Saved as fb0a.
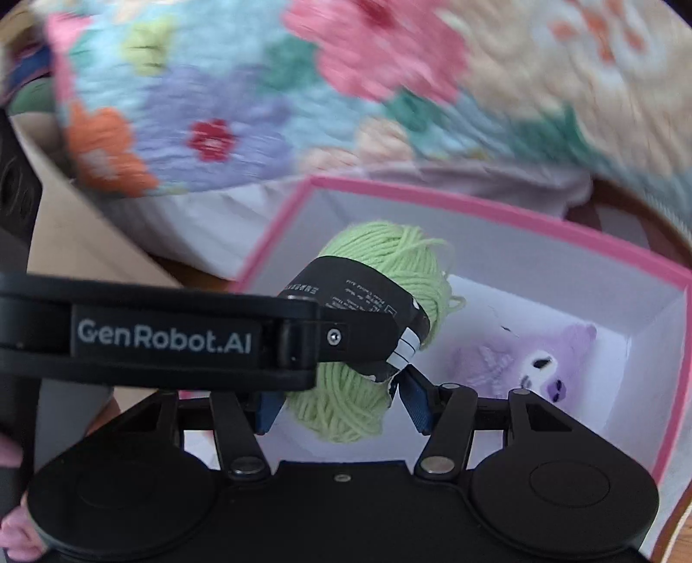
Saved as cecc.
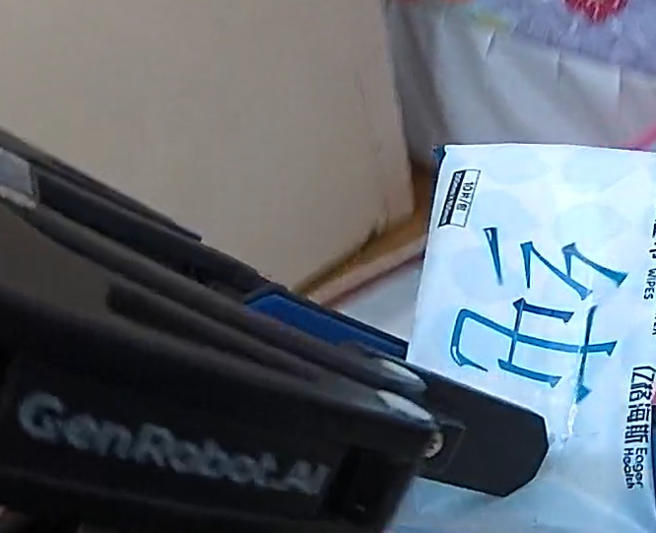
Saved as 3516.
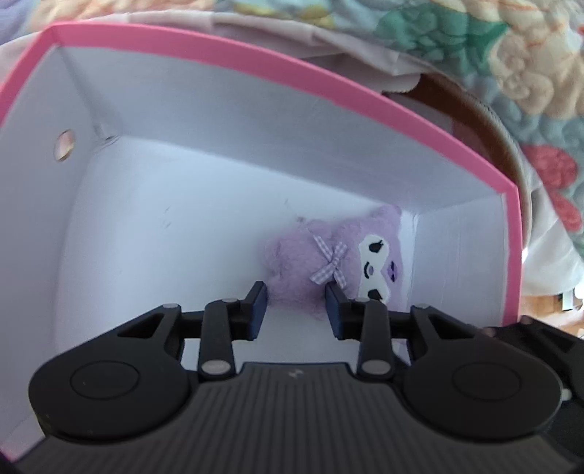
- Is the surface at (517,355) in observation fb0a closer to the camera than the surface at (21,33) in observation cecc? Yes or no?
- Yes
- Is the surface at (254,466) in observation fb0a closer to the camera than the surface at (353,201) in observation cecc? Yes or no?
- Yes
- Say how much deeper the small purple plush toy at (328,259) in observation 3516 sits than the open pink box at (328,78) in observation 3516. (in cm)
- About 6.3 centimeters
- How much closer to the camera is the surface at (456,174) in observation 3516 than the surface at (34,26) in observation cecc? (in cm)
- 21.3 centimeters
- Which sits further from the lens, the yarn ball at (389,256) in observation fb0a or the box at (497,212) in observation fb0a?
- The box
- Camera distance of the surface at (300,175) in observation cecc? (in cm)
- About 50.4 centimeters
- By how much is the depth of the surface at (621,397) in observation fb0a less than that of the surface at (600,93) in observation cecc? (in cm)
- 31.1 centimeters
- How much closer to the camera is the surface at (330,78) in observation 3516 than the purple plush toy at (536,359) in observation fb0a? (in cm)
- 9.7 centimeters
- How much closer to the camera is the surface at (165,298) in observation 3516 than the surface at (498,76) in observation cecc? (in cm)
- 35.0 centimeters
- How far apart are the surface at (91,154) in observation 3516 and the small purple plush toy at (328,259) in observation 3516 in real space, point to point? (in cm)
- About 17.9 centimeters
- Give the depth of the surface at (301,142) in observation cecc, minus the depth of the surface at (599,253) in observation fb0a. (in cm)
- 34.4 centimeters
